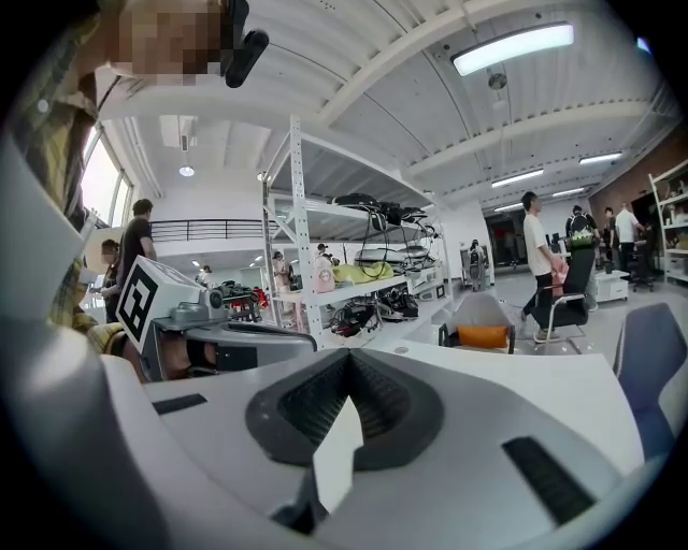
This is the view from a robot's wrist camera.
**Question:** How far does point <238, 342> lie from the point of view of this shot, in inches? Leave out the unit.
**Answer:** 3.9

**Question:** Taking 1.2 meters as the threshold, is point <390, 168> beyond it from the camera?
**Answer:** yes

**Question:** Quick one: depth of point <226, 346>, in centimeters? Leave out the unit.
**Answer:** 9.7

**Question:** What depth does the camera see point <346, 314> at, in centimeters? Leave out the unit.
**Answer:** 133.4

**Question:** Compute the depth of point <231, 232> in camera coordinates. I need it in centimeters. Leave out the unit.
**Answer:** 565.0

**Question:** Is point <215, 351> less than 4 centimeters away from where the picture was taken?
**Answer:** no

